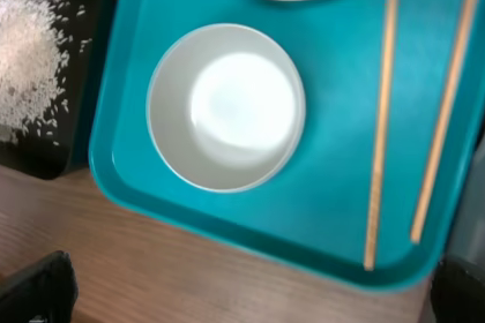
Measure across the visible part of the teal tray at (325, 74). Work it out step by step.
Actual size ≈ 30.2 cm
Edge pixels: (117, 16), (480, 118)
Size in the image = √((480 − 117)² + (118 − 16)²) = 377 px
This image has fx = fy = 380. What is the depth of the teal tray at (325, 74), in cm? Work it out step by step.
Depth = focal length × actual size / size in the image = 380 × 30.2 / 377 = 30.4 cm
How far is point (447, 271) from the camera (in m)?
0.088
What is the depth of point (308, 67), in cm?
29.8
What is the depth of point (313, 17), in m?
0.297
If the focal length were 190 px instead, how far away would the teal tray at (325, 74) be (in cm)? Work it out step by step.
Depth = focal length × actual size / size in the image = 190 × 30.2 / 377 = 15.2 cm
